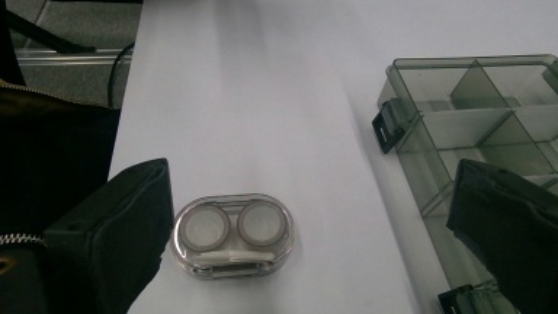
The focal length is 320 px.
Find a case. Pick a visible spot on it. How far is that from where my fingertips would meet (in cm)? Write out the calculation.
Where the fingertips would meet: pixel (309, 175), depth ≈ 11.2 cm
Case: pixel (234, 234), depth ≈ 16.5 cm
Ahead = object depth - fingertip depth = 16.5 - 11.2 = 5.3 cm
Right of the fingertips ≈ -3.5 cm
Down from the fingertips ≈ 3.5 cm
Distance = √(ahead² + right² + down²) = √(5.3² + (-3.5)² + 3.5²) = 7.3 cm
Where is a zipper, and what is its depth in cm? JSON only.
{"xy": [13, 239], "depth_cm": 18.4}
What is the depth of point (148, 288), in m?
0.161
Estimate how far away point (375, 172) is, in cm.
21.0
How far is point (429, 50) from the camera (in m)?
0.290
